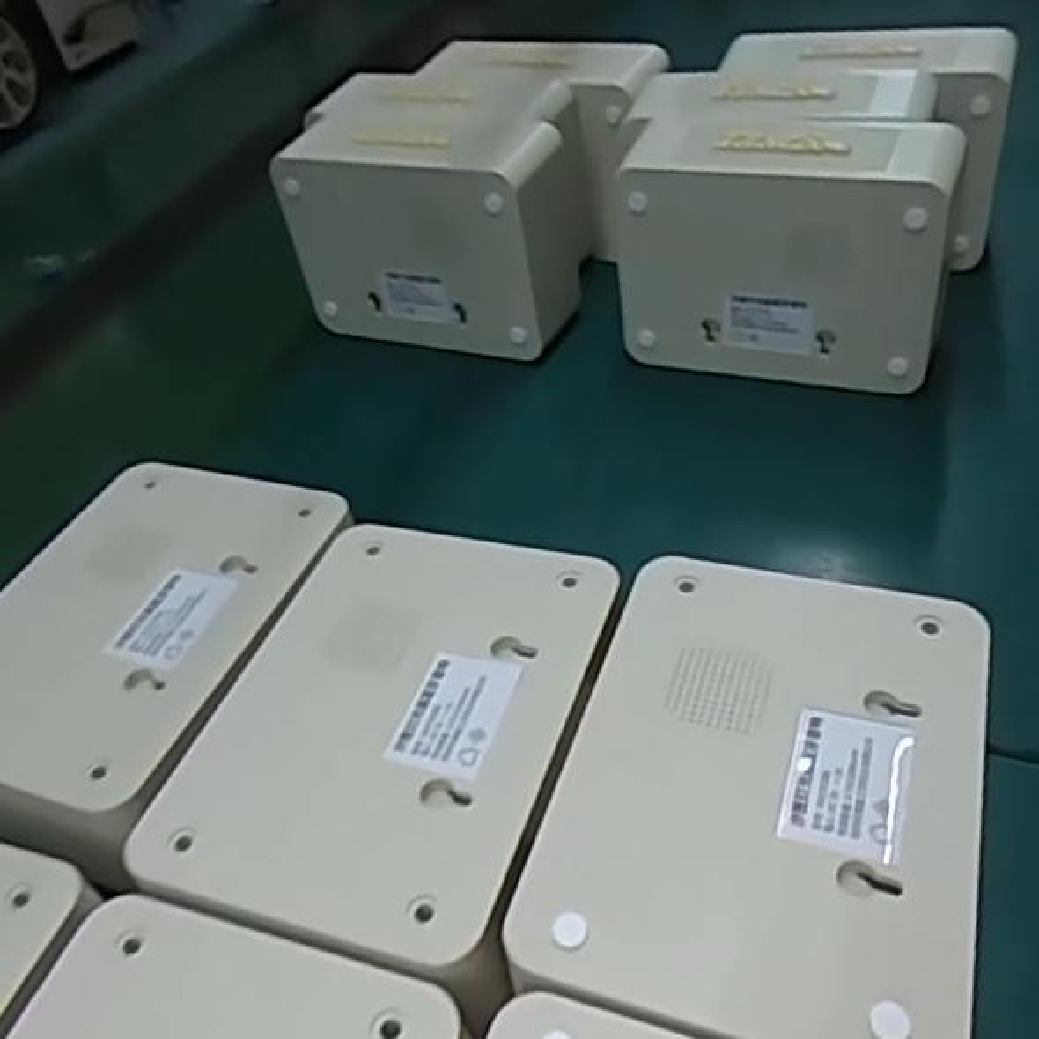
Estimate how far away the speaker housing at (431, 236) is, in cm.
55.2
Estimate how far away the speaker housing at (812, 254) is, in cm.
47.0
